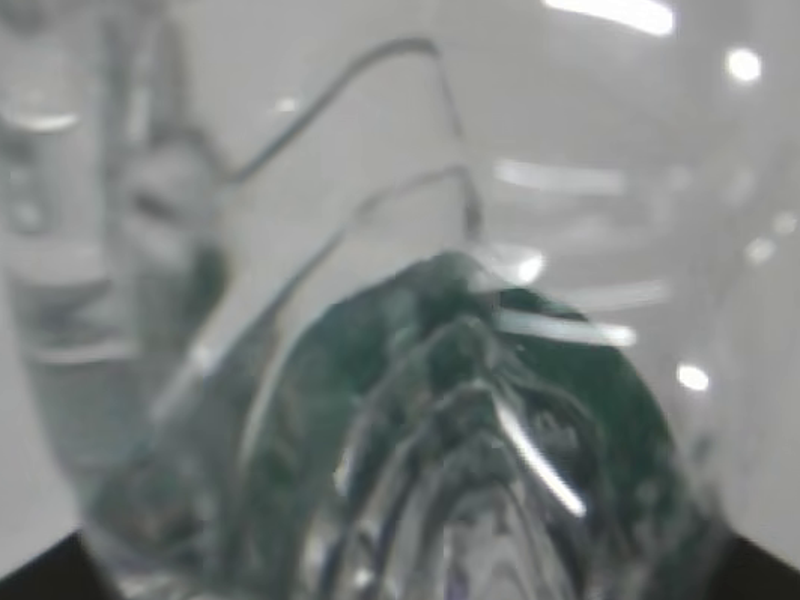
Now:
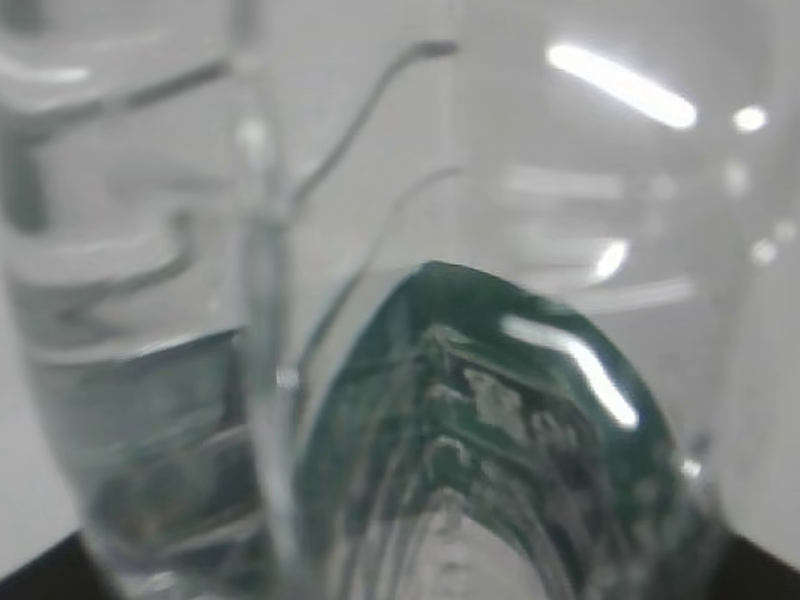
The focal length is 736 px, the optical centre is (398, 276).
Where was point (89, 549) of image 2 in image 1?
on the gripper
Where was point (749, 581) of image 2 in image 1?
on the gripper
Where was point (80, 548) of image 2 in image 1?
on the gripper
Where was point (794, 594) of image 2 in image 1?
on the gripper
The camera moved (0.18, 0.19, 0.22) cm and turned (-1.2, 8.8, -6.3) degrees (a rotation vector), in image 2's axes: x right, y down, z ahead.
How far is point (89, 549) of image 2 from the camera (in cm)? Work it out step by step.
In image 1: it moves with the camera, so can't triangulate
Depth ≈ 7.9 cm
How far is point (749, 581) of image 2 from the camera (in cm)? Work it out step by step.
In image 1: it moves with the camera, so can't triangulate
Depth ≈ 7.2 cm
